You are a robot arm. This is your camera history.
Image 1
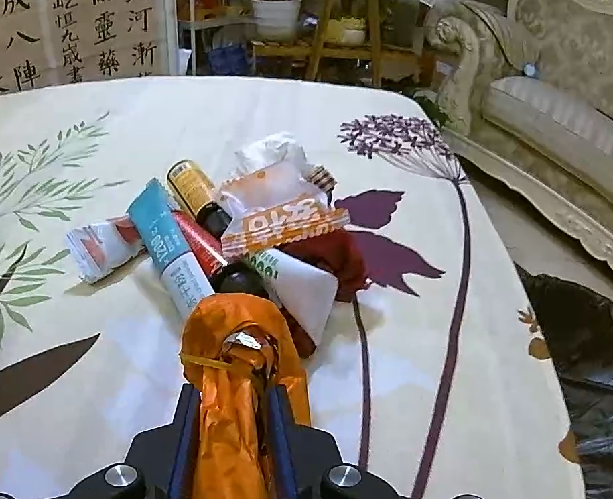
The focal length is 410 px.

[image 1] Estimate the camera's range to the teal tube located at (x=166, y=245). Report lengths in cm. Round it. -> 18
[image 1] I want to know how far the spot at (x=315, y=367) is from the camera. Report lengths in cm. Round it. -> 17
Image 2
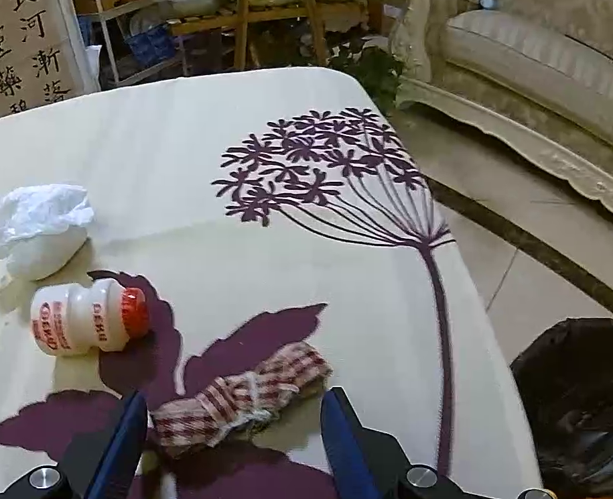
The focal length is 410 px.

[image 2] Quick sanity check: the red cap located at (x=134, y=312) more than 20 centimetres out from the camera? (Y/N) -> N
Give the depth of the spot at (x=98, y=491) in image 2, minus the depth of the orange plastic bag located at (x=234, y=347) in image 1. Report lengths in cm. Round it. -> -5
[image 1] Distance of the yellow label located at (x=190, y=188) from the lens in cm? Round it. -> 23
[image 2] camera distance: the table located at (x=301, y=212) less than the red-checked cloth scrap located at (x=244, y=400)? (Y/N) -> N
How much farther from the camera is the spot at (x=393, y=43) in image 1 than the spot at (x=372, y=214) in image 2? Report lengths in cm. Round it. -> 105
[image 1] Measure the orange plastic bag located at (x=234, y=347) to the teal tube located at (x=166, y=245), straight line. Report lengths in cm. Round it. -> 9
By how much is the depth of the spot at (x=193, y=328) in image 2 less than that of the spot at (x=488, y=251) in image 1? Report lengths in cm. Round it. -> 11
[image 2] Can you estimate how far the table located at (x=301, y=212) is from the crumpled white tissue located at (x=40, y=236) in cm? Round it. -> 11
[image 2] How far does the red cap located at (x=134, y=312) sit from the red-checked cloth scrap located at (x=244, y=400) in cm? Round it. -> 5
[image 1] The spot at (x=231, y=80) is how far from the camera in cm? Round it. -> 44
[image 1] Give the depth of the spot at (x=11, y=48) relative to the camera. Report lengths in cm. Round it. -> 69
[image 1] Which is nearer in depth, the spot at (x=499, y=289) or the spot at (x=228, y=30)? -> spot at (x=499, y=289)
